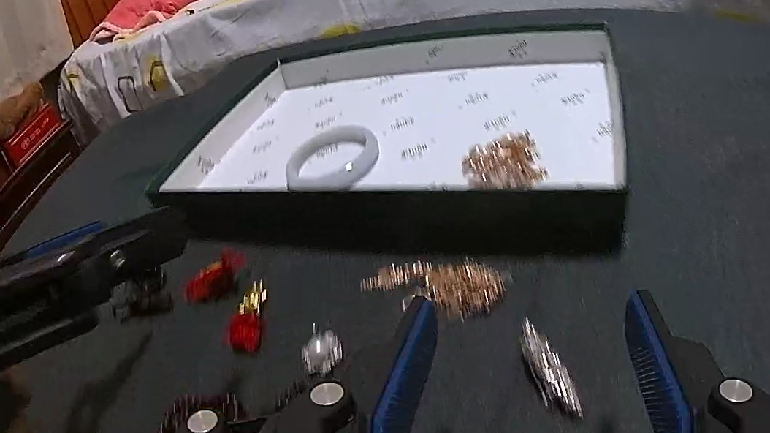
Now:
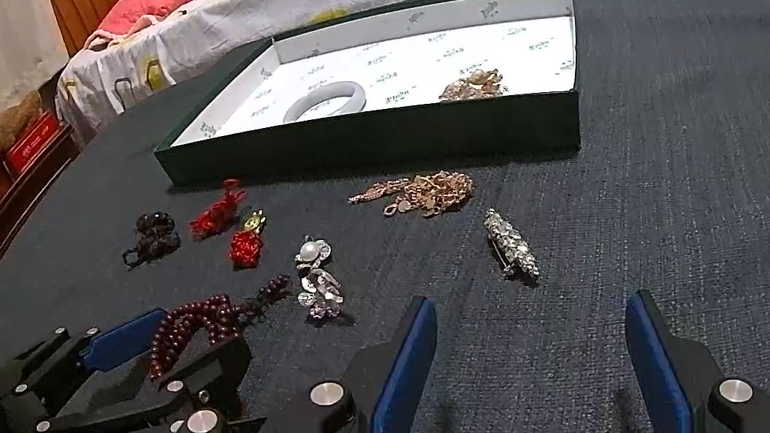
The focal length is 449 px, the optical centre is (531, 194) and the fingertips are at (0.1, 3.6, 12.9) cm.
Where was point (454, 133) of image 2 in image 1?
[484, 215]
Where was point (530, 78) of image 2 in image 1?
[566, 147]
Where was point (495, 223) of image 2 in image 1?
[532, 343]
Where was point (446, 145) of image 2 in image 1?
[473, 225]
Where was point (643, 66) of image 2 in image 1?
[688, 134]
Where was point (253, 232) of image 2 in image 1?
[254, 312]
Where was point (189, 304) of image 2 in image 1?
[189, 397]
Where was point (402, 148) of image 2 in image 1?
[423, 223]
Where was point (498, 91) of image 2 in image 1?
[532, 164]
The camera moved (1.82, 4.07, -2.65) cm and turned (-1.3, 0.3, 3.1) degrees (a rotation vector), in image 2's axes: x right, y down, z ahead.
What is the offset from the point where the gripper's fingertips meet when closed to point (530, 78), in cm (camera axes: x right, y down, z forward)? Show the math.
Match in image 1: (566, 147)
Lens distortion: small
Corrected for the turn = (566, 147) rotated by (1.3, -0.3, -3.1) degrees = (561, 135)
Parallax in y = 135 − 78 = 57 px
Pixels from centre = 135 − 194 = -59 px
Depth = (focal length × move down − pixels from centre × move ahead) / parallax = (449 × 4.07 − (-59) × (-2.65)) / 57 = (1827.43 − 156.35) / 57 = 1671.08 / 57 = 29.3 cm
Right of the camera = (x − centre x) × depth / focal length = (530 − 531) × 29.3 / 449 = -0.1 cm
Down from the camera = (y − centre y) × depth / focal length = (78 − 194) × 29.3 / 449 = -7.6 cm
Offset = (right, down, depth) − fingertips = (-0.1, -7.6, 29.3) − (0.1, 3.6, 12.9) = (-0.2, -11.2, 16.4) cm
Would the fingertips close on that exact spot? no
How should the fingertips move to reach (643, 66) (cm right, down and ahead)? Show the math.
Match in image 1: (688, 134)
Lens distortion: too large to triangulate
Depth by eye ≈ 29.6 cm
Right of the camera ≈ 7.8 cm
Down from the camera ≈ -8.9 cm
Offset = (right, down, depth) − fingertips = (7.8, -8.9, 29.6) − (0.1, 3.6, 12.9) = (7.7, -12.5, 16.7) cm
Would the fingertips close on that exact spot? no
